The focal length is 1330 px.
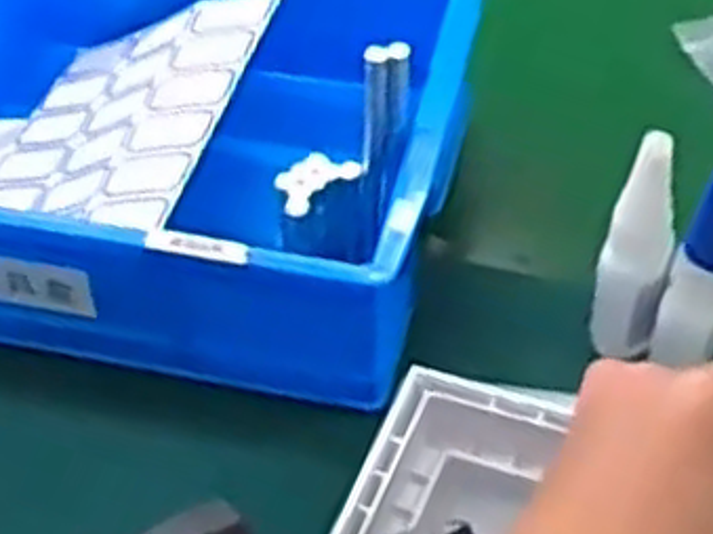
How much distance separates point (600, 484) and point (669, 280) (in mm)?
147

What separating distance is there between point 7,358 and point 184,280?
13.8cm

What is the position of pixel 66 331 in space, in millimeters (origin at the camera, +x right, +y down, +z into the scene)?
(-124, 27, 560)

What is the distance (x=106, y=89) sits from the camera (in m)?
0.61

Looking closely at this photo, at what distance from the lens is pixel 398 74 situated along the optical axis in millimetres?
493

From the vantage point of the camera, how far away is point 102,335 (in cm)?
55.5

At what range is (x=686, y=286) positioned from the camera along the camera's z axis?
1.662ft

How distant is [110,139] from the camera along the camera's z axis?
0.57 m

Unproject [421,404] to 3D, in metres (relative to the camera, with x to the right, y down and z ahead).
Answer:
(0.023, 0.049, 0.472)

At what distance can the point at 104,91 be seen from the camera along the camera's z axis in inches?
24.11

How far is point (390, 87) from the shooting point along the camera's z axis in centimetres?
49.6

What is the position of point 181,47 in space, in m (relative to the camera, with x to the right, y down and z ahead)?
(-0.078, -0.098, 0.591)

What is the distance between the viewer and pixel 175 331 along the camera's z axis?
537mm

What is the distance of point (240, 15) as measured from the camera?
0.59 meters

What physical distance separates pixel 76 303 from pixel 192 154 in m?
0.08

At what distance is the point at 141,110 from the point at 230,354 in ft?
0.39
